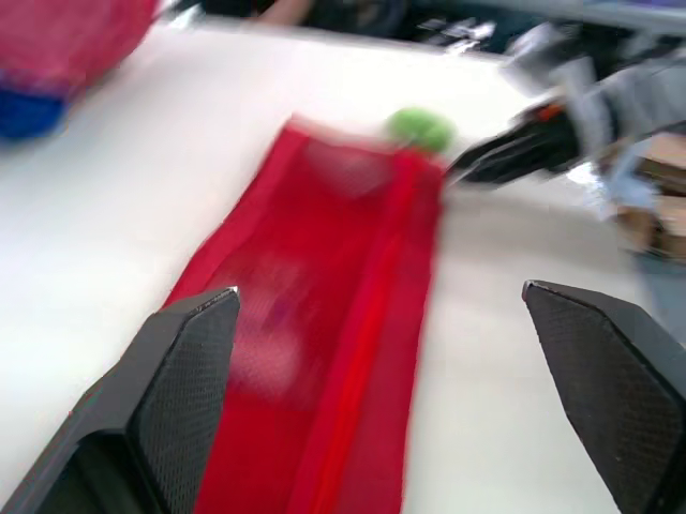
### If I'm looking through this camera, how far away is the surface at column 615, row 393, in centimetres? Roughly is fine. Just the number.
7

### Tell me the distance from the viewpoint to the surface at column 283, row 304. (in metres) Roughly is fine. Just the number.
0.28

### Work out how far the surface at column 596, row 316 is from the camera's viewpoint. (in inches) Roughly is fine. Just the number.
3

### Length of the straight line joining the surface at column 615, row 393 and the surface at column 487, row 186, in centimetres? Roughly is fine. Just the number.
36

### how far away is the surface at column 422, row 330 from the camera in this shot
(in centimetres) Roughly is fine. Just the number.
29

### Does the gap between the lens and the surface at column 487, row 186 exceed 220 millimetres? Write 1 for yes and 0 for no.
1

